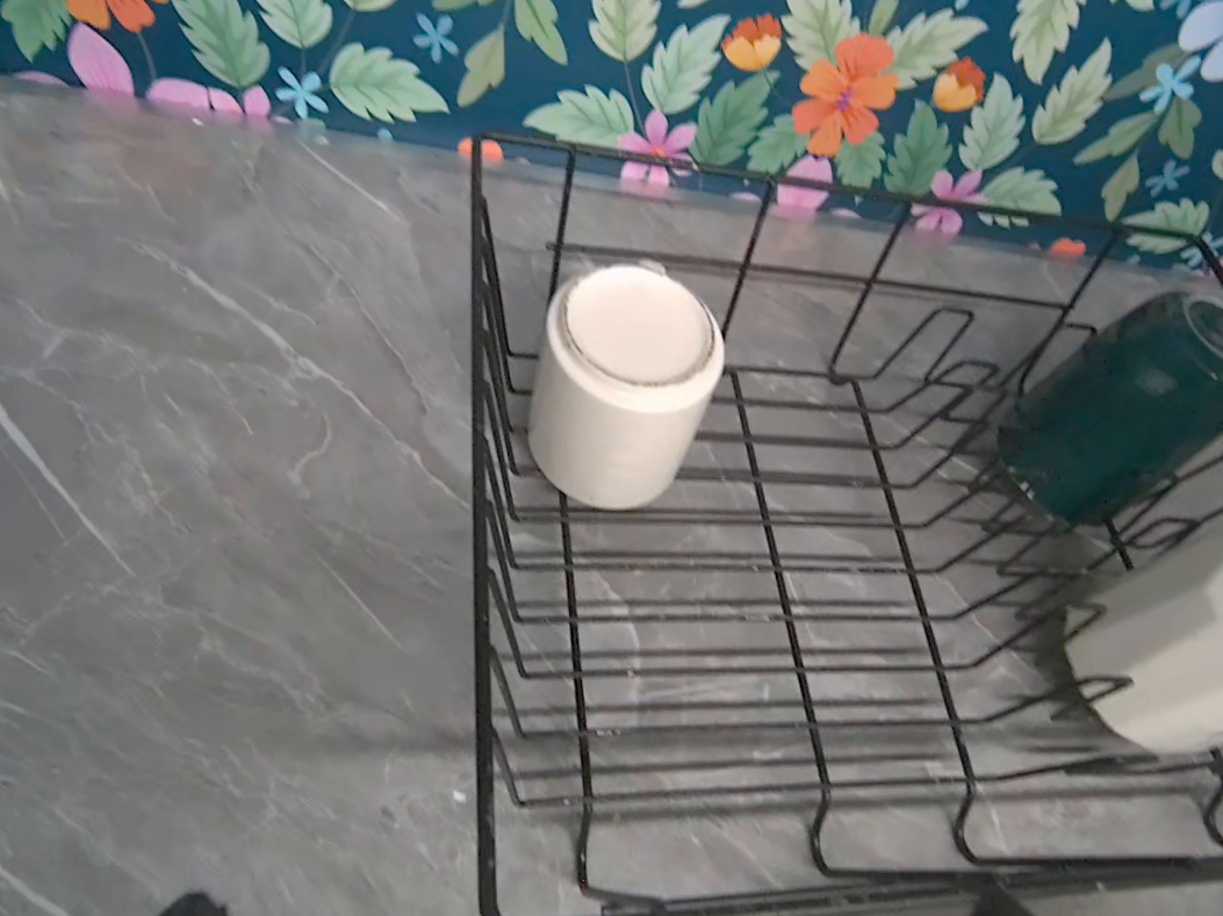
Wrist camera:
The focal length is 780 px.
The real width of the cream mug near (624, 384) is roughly 3.1 inches.
